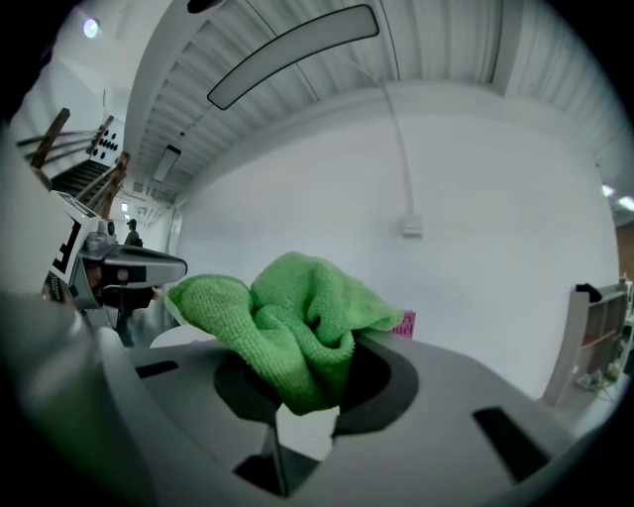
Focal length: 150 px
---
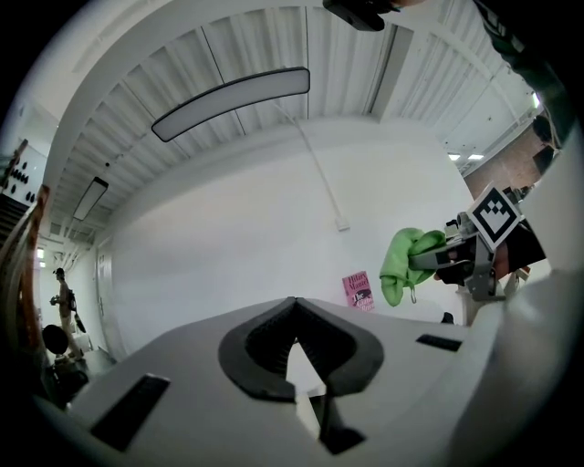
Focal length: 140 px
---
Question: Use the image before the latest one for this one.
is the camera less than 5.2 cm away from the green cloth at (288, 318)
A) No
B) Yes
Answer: A

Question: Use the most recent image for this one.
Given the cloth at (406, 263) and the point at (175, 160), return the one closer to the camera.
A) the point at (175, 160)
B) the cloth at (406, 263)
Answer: B

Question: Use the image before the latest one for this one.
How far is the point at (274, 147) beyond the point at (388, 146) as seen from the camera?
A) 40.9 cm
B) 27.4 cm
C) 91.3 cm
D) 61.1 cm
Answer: A

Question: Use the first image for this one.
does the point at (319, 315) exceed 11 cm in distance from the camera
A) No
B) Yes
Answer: A

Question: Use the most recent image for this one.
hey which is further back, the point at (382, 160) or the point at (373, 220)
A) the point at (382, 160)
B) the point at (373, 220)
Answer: A

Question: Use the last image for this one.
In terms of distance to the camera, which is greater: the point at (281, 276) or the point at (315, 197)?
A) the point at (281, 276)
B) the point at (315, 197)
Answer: B

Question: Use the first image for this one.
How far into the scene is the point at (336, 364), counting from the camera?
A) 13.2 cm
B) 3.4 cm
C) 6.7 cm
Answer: C

